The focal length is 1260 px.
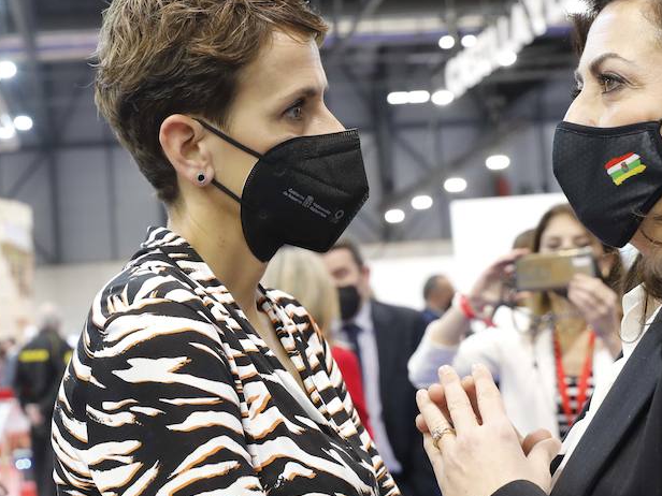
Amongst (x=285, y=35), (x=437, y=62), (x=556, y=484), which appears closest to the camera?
(x=556, y=484)

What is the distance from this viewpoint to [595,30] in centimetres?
139

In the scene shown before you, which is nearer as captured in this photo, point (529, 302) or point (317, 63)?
point (317, 63)

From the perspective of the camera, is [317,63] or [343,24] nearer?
[317,63]

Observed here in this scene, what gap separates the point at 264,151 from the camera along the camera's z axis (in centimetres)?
157

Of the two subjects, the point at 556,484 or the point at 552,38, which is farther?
the point at 552,38

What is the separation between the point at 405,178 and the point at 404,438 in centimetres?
2300

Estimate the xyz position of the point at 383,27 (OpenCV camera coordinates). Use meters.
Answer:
(0.74, -3.14, 17.89)

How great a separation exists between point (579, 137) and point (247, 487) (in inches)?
20.4

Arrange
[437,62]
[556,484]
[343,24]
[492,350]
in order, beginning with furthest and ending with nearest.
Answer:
[437,62] > [343,24] > [492,350] > [556,484]

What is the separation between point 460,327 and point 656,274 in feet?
8.83

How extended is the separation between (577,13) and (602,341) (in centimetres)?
245

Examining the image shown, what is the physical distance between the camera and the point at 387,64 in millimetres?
26010

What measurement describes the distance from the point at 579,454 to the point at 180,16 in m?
0.68

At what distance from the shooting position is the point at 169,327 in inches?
53.3

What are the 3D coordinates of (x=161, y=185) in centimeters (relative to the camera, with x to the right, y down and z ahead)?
(-22, -8, 162)

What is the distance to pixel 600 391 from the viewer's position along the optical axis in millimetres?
1422

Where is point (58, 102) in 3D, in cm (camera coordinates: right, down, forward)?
(-565, -302, 2585)

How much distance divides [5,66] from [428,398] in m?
17.5

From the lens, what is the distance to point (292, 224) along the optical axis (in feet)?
5.27

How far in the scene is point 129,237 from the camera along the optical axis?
26.0 metres

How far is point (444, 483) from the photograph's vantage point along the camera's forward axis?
132 centimetres

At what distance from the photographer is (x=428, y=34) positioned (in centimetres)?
1816
